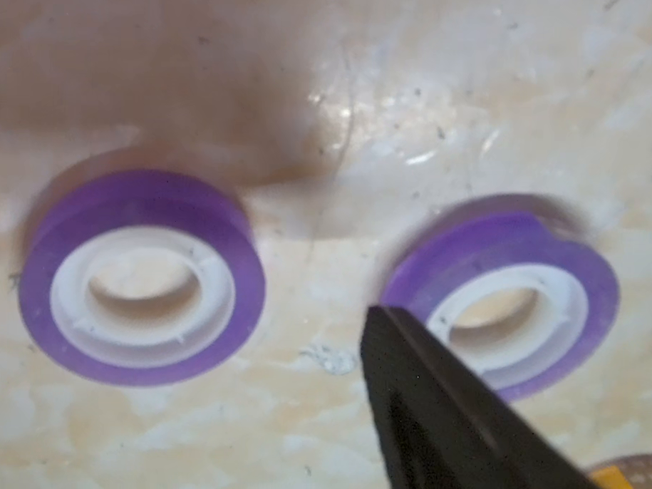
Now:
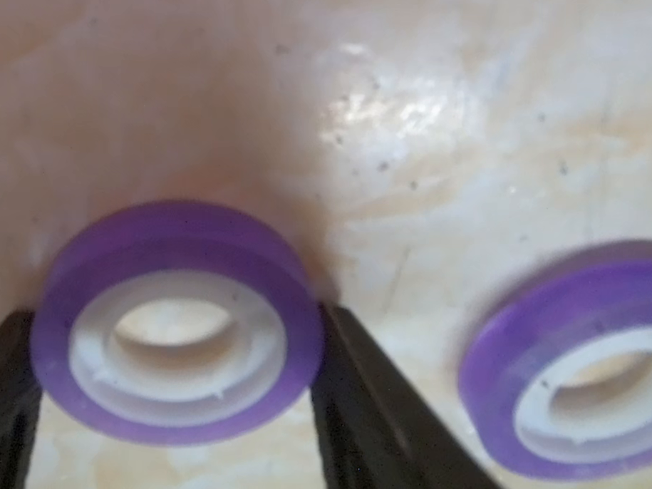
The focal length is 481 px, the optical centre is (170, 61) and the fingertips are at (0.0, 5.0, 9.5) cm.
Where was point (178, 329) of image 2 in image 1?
[143, 281]
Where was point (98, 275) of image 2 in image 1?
[70, 237]
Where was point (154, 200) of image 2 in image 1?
[111, 169]
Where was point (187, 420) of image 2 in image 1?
[153, 362]
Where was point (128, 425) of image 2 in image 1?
[103, 367]
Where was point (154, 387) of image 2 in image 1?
[124, 333]
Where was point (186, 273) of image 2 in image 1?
[146, 231]
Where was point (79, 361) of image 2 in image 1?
[60, 310]
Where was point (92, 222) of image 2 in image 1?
[59, 190]
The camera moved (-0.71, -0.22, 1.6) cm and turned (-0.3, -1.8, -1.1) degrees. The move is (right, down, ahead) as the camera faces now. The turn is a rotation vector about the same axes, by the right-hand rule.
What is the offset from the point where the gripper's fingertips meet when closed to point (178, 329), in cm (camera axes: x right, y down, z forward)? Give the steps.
In image 1: (143, 281)
Lens distortion: small
Corrected for the turn = (143, 281) rotated by (0.3, 1.8, 1.1) degrees = (154, 277)
Parallax in y = 277 - 329 = -52 px
Pixels from centre = 277 - 61 = 216 px
Depth = (focal length · move down - pixels from centre · move ahead) / parallax = (481 · (-0.22) - 216 · 1.6) / (-52) = (-105.82 - 345.6) / (-52) = -451.42 / (-52) = 8.7 cm
Right of the camera ≈ 0.2 cm
Down from the camera ≈ 4.5 cm
From the fingertips = (right, down, depth) - fingertips = (0.2, 4.5, 8.7) - (0.0, 5.0, 9.5) = (0.2, -0.5, -0.8) cm
Is that point where the fingertips would close? yes
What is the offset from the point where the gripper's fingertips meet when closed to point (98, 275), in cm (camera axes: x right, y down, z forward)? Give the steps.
In image 1: (70, 237)
Lens distortion: small
Corrected for the turn = (70, 237) rotated by (0.3, 1.8, 1.1) degrees = (83, 231)
Parallax in y = 231 - 275 = -44 px
Pixels from centre = 231 - 61 = 170 px
Depth = (focal length · move down - pixels from centre · move ahead) / parallax = (481 · (-0.22) - 170 · 1.6) / (-44) = (-105.82 - 272) / (-44) = -377.82 / (-44) = 8.6 cm
Right of the camera ≈ -1.3 cm
Down from the camera ≈ 3.6 cm
From the fingertips = (right, down, depth) - fingertips = (-1.3, 3.6, 8.6) - (0.0, 5.0, 9.5) = (-1.3, -1.4, -0.9) cm
Is that point where the fingertips would close? maybe
